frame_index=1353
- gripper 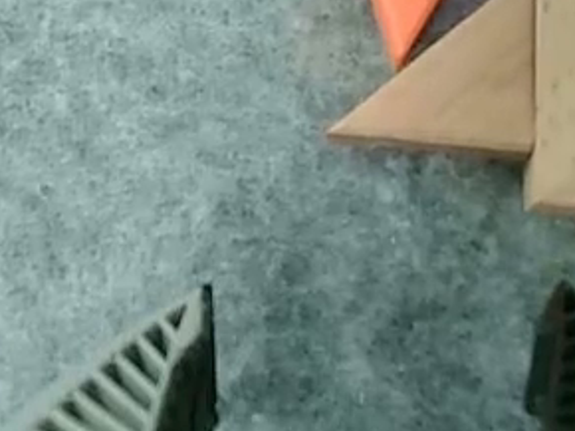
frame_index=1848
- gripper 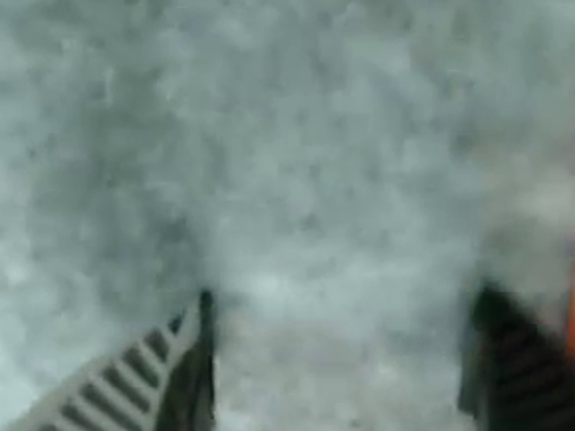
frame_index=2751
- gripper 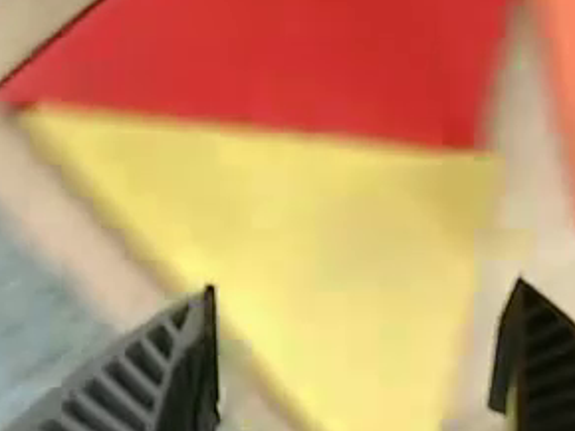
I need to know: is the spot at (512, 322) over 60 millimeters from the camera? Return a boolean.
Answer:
True
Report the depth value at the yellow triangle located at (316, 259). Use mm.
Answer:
136 millimeters.
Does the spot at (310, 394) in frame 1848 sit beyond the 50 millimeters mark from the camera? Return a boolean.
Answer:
True
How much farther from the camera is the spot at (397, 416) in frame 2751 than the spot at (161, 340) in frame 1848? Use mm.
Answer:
41 millimeters.
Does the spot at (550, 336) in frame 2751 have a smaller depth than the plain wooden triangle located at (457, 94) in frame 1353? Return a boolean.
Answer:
True
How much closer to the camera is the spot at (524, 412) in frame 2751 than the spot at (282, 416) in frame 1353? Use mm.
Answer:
35 millimeters.
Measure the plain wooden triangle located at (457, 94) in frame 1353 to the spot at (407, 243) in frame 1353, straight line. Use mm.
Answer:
24 millimeters.
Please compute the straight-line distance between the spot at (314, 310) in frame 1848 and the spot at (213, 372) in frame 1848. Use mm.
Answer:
15 millimeters.
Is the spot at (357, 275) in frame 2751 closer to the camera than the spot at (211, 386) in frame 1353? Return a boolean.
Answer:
False
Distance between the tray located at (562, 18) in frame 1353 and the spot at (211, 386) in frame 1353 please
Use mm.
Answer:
78 millimeters.
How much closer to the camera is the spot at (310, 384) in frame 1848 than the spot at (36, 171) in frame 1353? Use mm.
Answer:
23 millimeters.
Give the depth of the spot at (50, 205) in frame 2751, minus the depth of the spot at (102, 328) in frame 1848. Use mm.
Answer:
21 millimeters.
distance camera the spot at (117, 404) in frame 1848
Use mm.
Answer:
98 millimeters.
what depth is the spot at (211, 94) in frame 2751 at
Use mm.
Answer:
126 millimeters.
